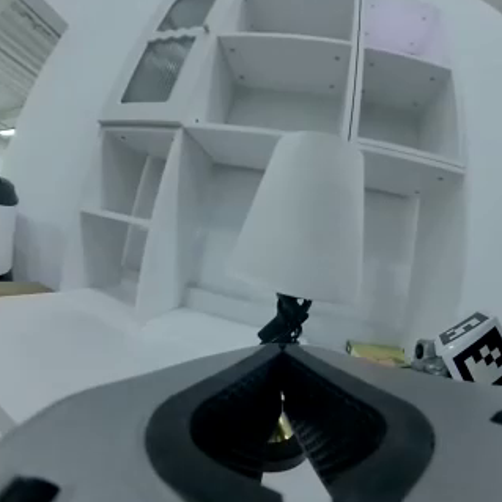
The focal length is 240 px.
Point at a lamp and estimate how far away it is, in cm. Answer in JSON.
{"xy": [302, 224], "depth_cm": 21.4}
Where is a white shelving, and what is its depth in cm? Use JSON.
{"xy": [279, 65], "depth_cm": 65.2}
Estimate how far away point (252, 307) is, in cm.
69.5
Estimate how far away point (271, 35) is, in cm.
54.6
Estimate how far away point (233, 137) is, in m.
0.554
